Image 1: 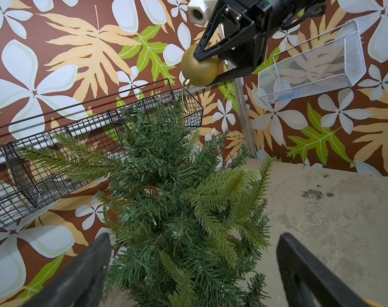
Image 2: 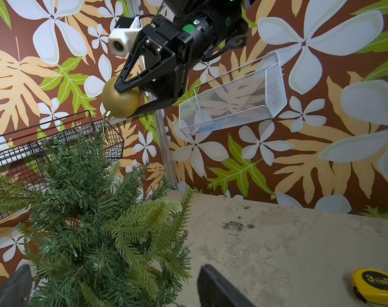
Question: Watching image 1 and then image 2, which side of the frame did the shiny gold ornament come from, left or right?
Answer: Right.

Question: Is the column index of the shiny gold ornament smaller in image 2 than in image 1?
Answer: Yes.

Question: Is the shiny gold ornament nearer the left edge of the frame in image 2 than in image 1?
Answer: Yes.

